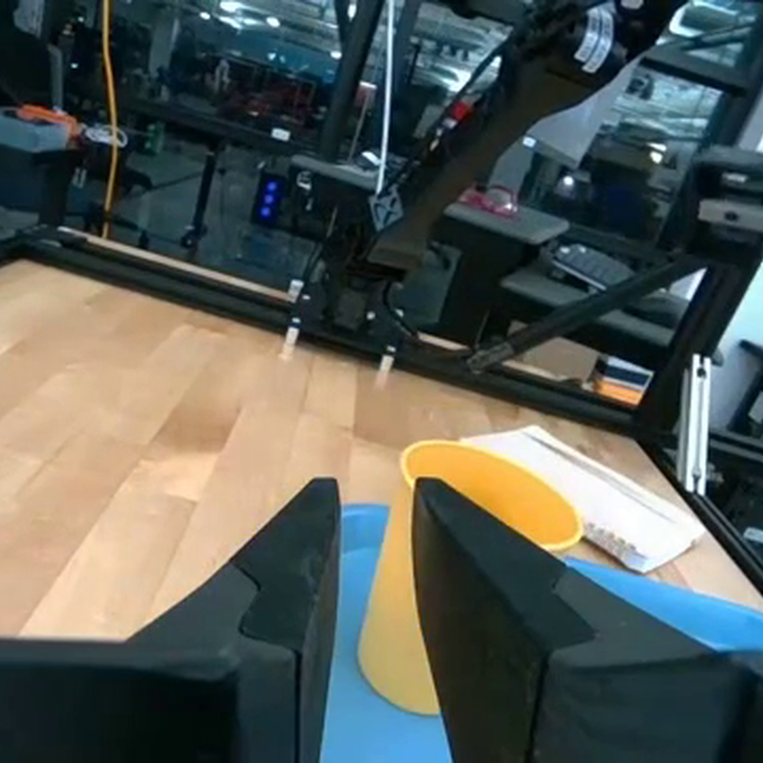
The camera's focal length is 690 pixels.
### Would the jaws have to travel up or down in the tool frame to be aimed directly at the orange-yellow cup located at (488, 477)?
down

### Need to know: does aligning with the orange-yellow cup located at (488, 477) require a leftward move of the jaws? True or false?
false

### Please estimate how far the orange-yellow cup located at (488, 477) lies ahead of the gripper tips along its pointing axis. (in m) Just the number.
0.212

